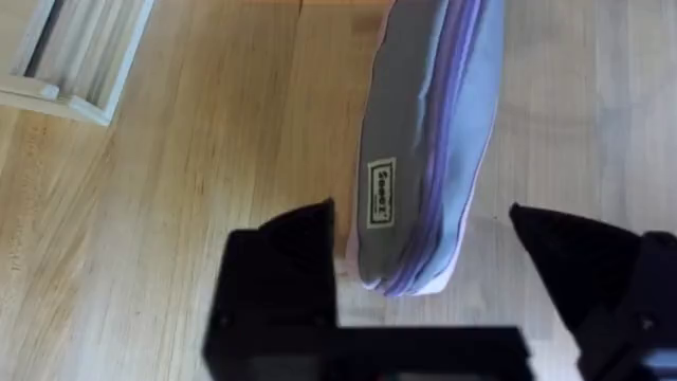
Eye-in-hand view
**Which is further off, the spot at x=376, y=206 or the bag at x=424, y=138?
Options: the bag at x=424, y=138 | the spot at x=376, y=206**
the spot at x=376, y=206

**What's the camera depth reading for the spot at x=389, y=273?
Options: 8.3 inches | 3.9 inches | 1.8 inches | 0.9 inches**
8.3 inches

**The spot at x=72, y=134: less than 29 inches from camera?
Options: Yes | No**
Yes

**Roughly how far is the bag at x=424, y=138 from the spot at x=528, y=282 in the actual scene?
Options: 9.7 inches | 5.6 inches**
5.6 inches

